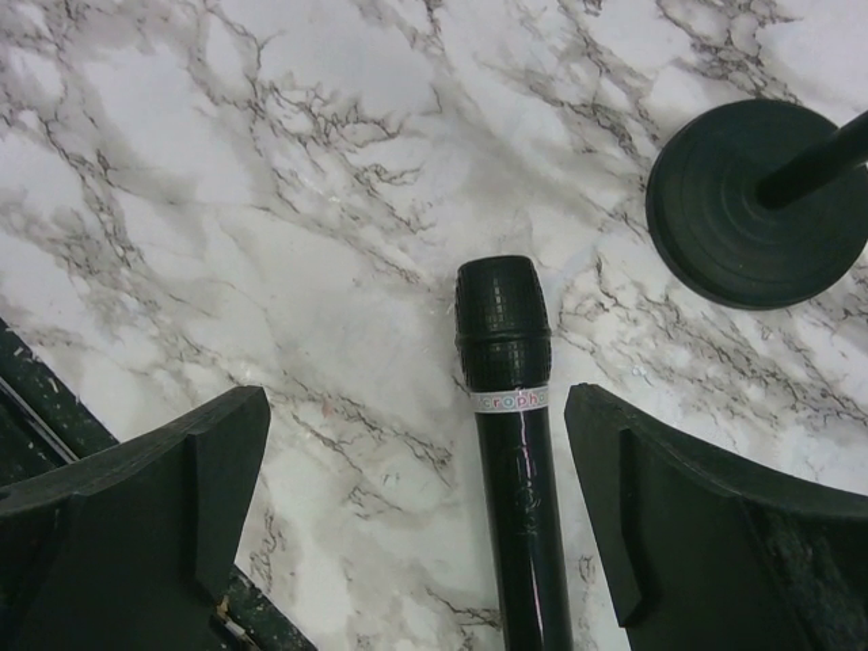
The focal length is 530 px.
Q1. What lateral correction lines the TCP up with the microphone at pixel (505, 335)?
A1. 0.036 m right.

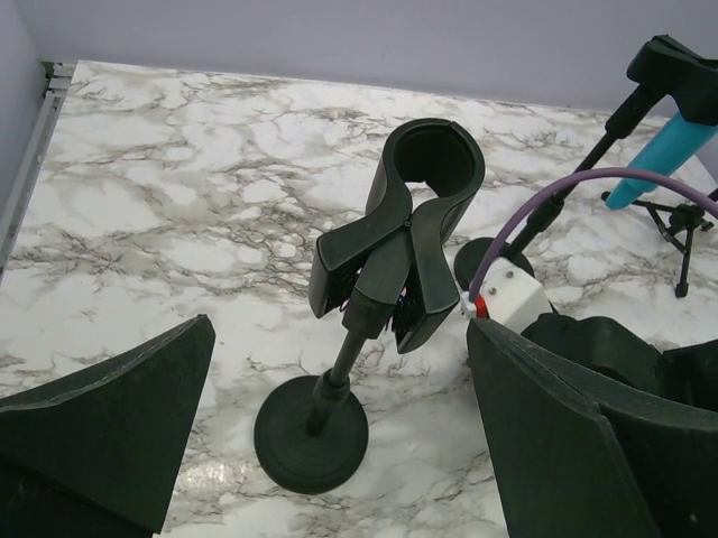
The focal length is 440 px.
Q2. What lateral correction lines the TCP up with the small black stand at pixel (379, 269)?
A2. 0.013 m right.

